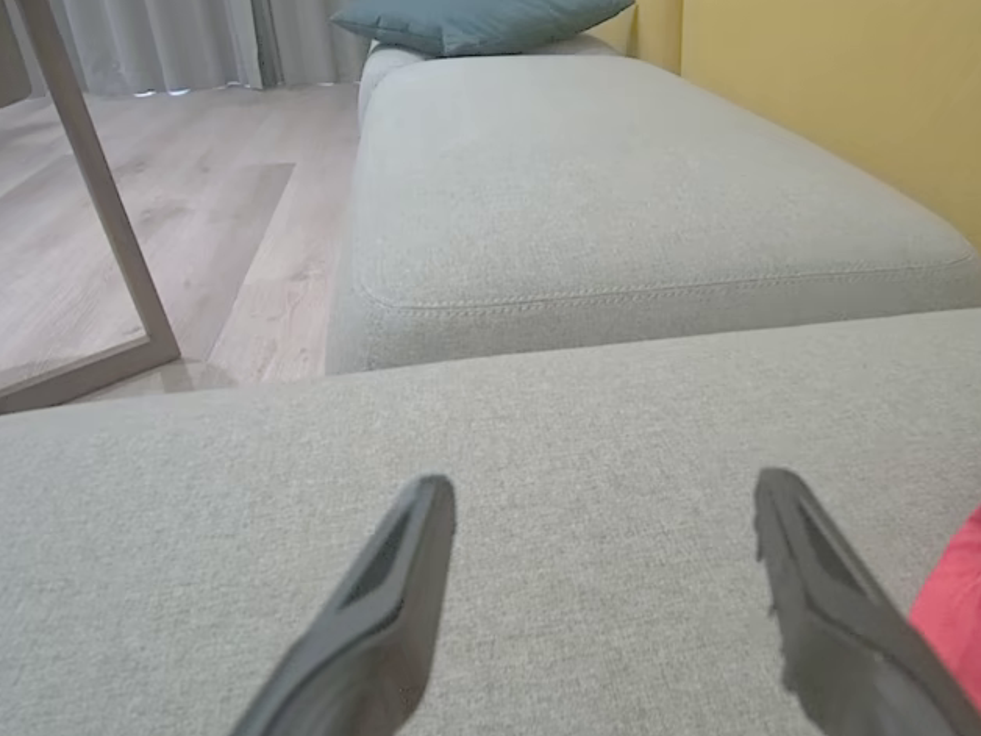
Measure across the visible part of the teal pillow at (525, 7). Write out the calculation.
Physical span ~ 64.6 cm
Endpoints: (334, 16), (631, 3)
Span in the image = sqrt((631 - 334)**2 + (16 - 3)**2) = 297 px
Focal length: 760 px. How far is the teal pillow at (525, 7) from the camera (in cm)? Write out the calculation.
Distance from the camera = focal length * physical span / span in the image = 760 * 64.6 / 297 = 165.3 cm
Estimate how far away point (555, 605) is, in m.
0.24
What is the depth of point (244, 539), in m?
0.28
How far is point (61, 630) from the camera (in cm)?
24.2
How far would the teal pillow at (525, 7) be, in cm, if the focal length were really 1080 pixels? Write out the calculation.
Distance from the camera = focal length * physical span / span in the image = 1080 * 64.6 / 297 = 234.9 cm
